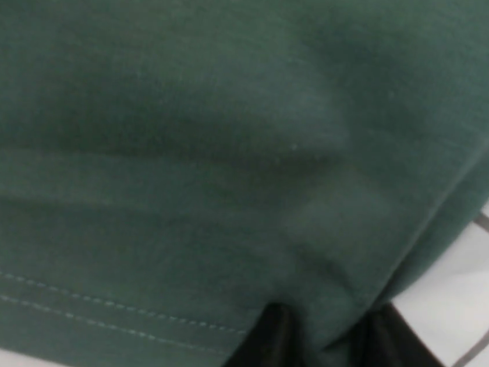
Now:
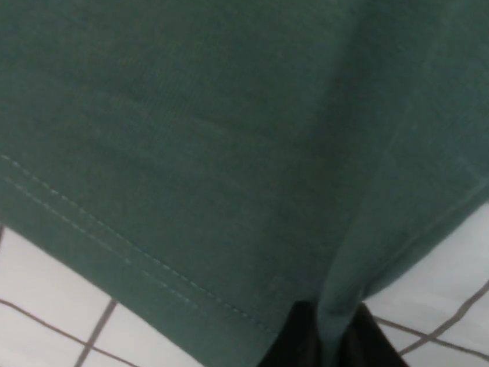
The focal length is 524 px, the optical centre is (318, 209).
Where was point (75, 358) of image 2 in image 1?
out of view
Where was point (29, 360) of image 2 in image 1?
out of view
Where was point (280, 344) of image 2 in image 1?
on the gripper
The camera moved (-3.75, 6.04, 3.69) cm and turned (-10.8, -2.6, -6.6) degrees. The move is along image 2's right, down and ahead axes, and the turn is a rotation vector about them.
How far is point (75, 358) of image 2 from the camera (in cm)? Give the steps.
Same point in image 1: out of view, so can't triangulate
Estimated depth ≈ 19.8 cm
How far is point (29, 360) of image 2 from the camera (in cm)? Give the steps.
Same point in image 1: out of view, so can't triangulate
Estimated depth ≈ 20.5 cm
